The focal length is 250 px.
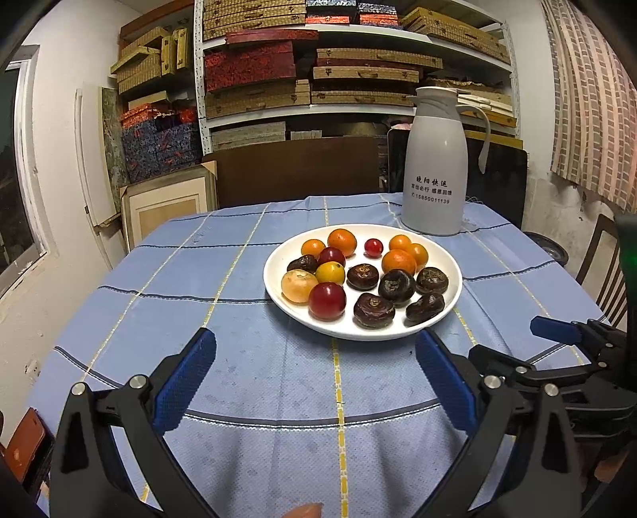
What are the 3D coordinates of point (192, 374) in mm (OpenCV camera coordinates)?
(-50, 45, 83)

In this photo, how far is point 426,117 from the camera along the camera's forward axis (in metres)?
0.366

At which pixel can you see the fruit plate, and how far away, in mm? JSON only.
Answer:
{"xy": [452, 295], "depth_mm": 246}

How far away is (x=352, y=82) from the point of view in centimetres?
96.7

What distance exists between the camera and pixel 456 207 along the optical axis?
41.4 cm

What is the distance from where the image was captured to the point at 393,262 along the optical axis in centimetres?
29.2

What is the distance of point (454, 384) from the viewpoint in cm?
7.0

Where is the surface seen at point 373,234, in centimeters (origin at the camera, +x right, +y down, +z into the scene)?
(9.9, -4.8, 40.9)

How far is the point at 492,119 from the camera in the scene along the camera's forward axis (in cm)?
96.3

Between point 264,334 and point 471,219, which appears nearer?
point 264,334

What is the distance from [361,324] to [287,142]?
1.073 meters

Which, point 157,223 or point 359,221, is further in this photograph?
point 157,223

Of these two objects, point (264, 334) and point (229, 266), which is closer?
point (264, 334)

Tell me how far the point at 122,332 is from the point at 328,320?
0.933 ft

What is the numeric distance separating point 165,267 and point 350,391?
38.7 cm

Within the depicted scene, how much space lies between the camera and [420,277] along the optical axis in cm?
28.3

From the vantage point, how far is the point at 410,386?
189mm

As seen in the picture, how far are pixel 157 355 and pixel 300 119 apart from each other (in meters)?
1.221
